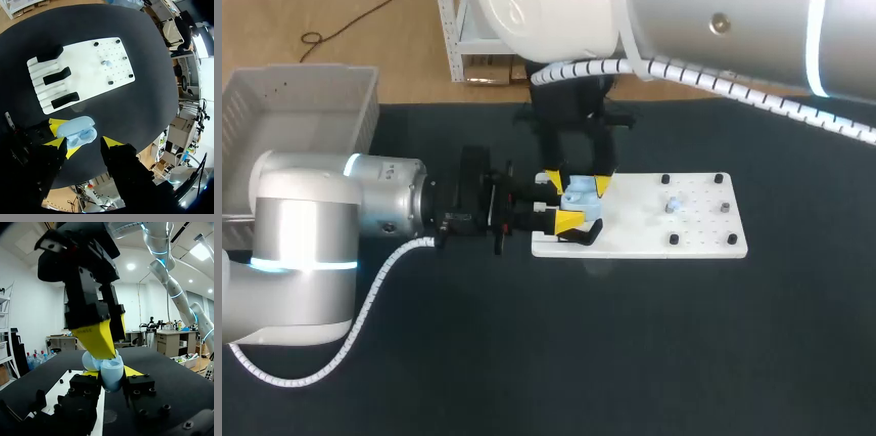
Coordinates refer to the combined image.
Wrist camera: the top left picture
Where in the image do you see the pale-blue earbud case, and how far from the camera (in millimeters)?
[76,131], 104 millimeters

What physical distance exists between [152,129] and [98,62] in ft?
1.22

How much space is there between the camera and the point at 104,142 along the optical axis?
0.10 meters

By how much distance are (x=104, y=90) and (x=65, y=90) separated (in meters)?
0.11

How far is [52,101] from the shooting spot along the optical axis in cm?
18.6

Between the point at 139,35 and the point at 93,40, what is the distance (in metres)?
0.22

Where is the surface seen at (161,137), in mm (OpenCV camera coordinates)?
(971, 513, 1363)

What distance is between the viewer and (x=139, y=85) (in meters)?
0.32

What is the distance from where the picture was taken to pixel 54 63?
0.19 m

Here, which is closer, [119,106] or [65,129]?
[65,129]

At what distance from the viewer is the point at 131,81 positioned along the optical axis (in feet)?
0.97

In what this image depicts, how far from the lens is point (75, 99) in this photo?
0.20m

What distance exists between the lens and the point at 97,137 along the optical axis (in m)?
0.29

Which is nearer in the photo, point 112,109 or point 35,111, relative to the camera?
point 35,111

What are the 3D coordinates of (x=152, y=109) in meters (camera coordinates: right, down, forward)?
(0.198, 0.013, 0.376)

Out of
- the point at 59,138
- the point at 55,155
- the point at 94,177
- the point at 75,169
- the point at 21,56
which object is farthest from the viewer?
the point at 94,177

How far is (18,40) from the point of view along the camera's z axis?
127 mm

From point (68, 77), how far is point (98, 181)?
0.59 m
